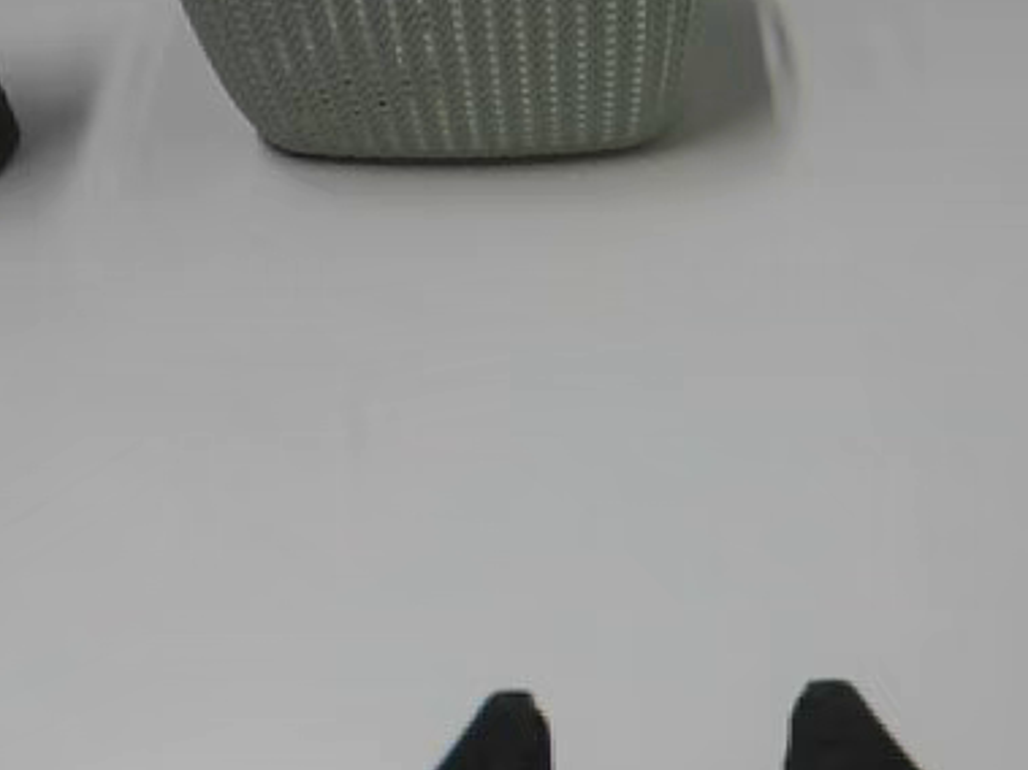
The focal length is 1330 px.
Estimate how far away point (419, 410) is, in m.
0.441
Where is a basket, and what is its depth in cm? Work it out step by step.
Position in the image: (362, 36)
Edges: (199, 37), (693, 37)
Span in pixels = 693 − 199 = 494 px
Actual span ≈ 17.6 cm
Distance from the camera = focal length × actual span / span in pixels = 1330 × 17.6 / 494 = 47.4 cm
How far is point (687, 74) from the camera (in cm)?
55.5
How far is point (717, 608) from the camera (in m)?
0.395
